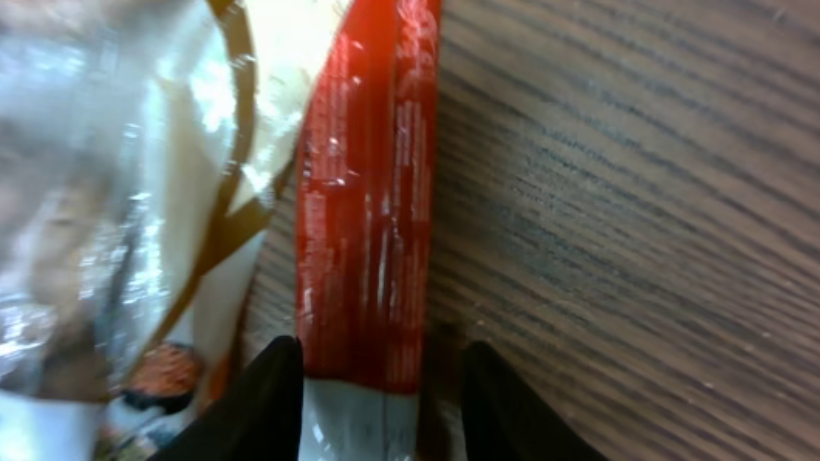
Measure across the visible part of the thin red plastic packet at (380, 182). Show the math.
Actual size ≈ 2.7 cm
Endpoints: (301, 178), (431, 185)
Apparent size = √((431 − 301)² + (185 − 178)²) = 130 px
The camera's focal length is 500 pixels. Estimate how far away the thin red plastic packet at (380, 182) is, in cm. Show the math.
Distance = focal length × actual size / apparent size = 500 × 2.7 / 130 = 10.4 cm
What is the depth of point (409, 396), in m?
0.10
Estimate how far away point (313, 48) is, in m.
0.10
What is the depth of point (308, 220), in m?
0.10
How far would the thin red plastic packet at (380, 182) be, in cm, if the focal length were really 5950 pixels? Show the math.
Distance = focal length × actual size / apparent size = 5950 × 2.7 / 130 = 123.6 cm
